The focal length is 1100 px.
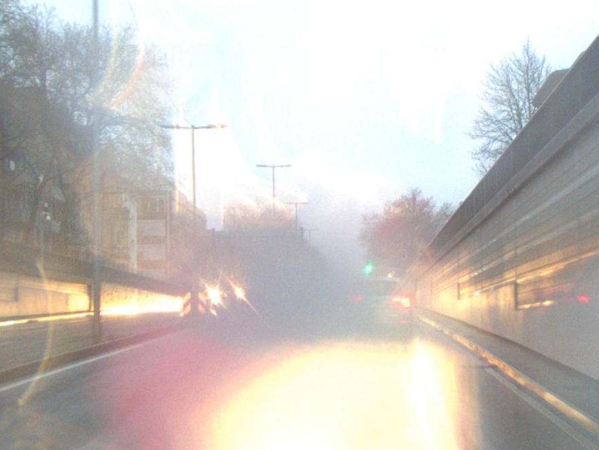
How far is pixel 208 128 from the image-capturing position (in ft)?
123

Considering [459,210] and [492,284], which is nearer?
[492,284]

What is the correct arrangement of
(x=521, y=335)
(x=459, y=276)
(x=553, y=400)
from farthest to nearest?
(x=459, y=276)
(x=521, y=335)
(x=553, y=400)

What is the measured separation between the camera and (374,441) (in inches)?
943

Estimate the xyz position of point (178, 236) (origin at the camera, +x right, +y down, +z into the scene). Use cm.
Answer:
(-474, 45, 4379)

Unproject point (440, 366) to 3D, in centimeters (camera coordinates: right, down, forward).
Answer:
(311, 298, 2407)

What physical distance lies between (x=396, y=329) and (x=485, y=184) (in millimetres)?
5666

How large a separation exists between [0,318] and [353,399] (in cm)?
2264

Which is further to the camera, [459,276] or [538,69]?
[538,69]

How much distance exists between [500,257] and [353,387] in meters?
4.22

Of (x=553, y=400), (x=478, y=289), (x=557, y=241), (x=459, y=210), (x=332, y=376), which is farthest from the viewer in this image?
(x=459, y=210)

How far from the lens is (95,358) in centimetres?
1878

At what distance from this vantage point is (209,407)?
120 feet

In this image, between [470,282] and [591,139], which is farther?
[470,282]

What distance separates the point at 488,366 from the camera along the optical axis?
1778 cm

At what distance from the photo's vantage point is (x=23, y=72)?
5784cm

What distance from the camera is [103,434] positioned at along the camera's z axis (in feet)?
33.0

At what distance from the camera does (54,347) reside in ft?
64.1

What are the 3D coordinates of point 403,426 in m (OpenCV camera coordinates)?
(2.30, 4.23, 24.00)

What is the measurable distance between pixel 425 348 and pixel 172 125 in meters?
16.1

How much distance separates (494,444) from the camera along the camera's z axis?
965cm

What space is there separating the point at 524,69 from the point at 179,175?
36245mm

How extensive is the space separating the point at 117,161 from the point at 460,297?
4182cm
